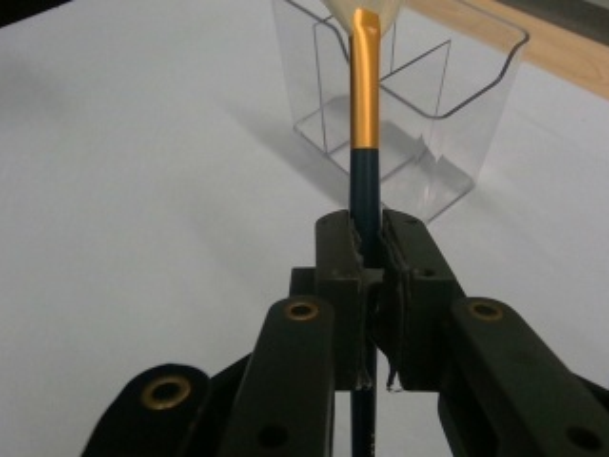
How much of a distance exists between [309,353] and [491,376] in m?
0.025

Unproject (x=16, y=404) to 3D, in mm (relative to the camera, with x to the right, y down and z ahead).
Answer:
(-143, 88, 212)

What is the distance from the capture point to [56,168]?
0.308 meters

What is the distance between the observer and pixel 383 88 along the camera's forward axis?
18.9 centimetres

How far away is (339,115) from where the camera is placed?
9.31 inches

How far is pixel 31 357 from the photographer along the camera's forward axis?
227 millimetres

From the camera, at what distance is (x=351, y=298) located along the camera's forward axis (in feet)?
0.248

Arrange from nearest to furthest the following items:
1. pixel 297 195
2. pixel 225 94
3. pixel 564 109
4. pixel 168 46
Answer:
pixel 297 195, pixel 564 109, pixel 225 94, pixel 168 46

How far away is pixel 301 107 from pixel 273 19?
17.7cm

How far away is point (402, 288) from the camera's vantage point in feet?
0.253

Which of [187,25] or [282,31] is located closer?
[282,31]

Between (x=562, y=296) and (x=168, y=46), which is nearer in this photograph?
(x=562, y=296)

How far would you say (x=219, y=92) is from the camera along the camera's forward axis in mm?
340

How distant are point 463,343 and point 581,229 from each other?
220mm

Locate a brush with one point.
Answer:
(362, 115)

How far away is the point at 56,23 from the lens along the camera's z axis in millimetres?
431

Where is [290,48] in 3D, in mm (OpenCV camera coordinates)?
(-8, -105, 241)

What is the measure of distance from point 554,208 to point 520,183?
26 millimetres
